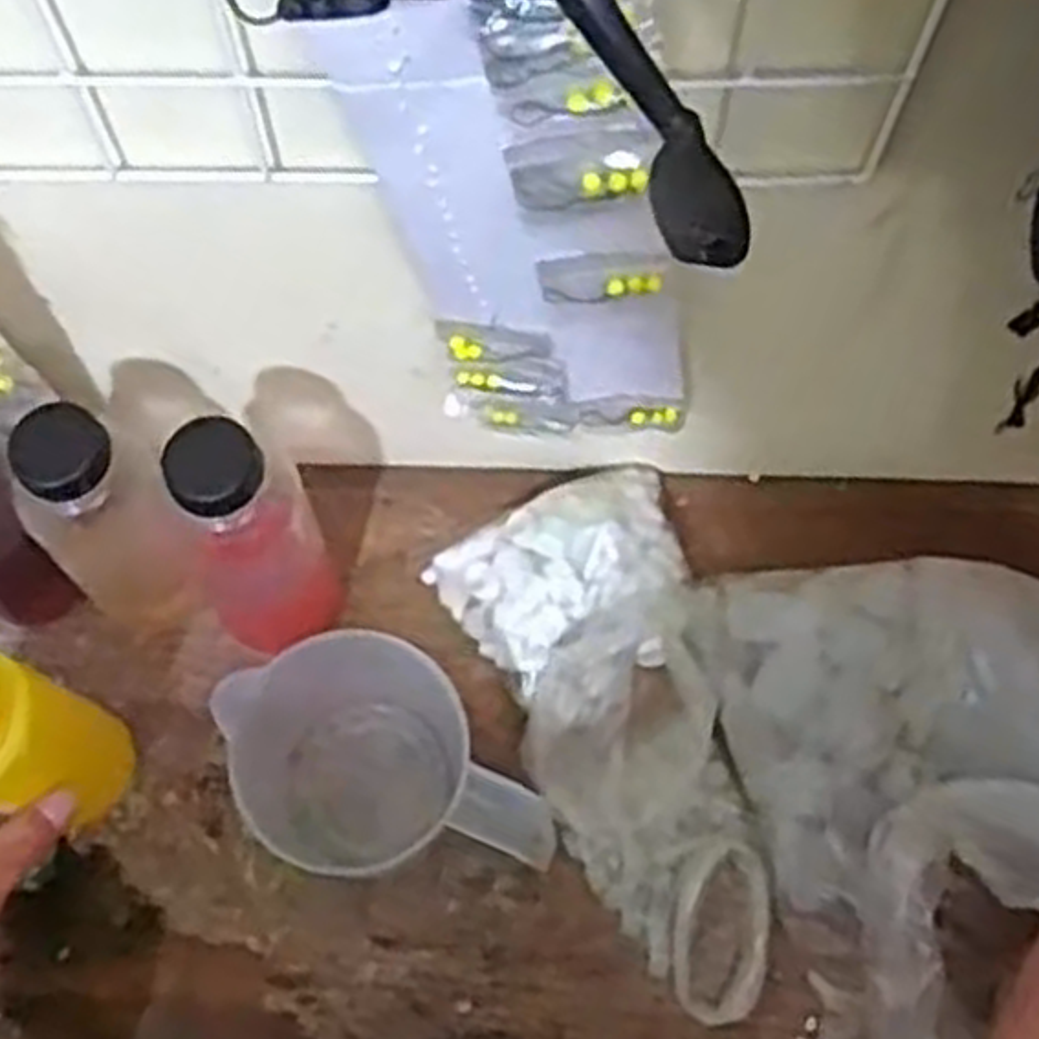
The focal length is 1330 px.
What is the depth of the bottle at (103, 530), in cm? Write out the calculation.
Edges: (17, 421), (194, 613)
Actual span ≈ 12.4 cm
Span in the image = sqrt((194 - 17)^2 + (613 - 421)^2) = 261 px
Distance = focal length * actual span / span in the image = 1330 * 12.4 / 261 = 63.2 cm
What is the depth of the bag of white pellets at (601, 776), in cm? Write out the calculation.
Edges: (491, 521), (753, 1013)
Actual span ≈ 27.4 cm
Span in the image = sqrt((753 - 491)^2 + (1013 - 521)^2) = 557 px
Distance = focal length * actual span / span in the image = 1330 * 27.4 / 557 = 65.4 cm
